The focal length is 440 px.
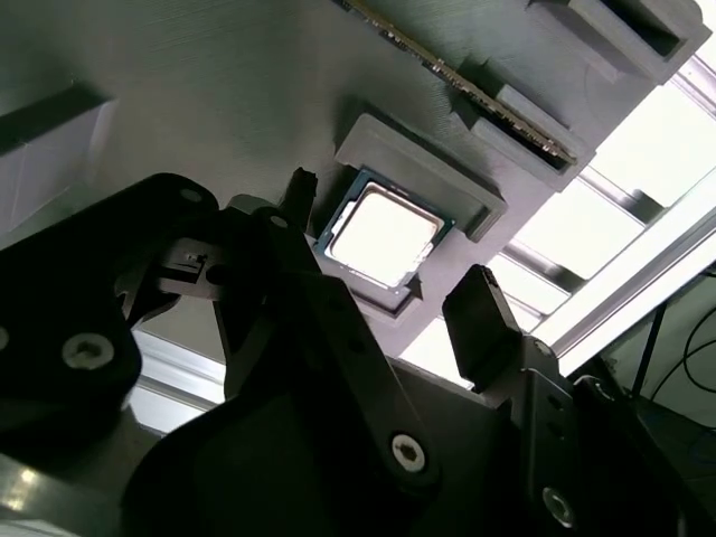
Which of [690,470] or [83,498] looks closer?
[83,498]

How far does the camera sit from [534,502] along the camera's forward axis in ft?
0.213

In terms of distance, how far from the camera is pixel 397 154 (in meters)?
0.139

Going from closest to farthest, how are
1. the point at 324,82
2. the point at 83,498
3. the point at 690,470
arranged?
the point at 83,498 → the point at 324,82 → the point at 690,470

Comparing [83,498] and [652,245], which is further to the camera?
[652,245]

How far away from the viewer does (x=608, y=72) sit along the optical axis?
0.133 metres

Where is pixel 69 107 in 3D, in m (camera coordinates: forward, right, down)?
(0.129, -0.084, -0.046)

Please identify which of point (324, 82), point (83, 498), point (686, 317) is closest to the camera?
point (83, 498)

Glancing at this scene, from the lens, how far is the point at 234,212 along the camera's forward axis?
110mm

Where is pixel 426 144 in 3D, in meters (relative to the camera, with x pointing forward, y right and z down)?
(0.145, 0.023, -0.040)

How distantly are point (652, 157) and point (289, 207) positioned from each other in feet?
0.427

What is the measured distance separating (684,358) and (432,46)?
4.642 ft

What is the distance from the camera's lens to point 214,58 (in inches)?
5.24

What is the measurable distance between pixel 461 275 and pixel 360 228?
52 mm

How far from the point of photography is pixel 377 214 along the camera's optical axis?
147 mm

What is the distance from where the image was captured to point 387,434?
65 mm

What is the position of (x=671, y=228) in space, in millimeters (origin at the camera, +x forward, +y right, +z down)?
(173, 124, -15)

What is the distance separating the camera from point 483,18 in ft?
0.414

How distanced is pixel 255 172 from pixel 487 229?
0.082 metres

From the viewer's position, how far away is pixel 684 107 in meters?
0.146

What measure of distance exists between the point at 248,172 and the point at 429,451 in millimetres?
117

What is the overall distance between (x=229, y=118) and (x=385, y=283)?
78 millimetres

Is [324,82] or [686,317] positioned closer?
[324,82]
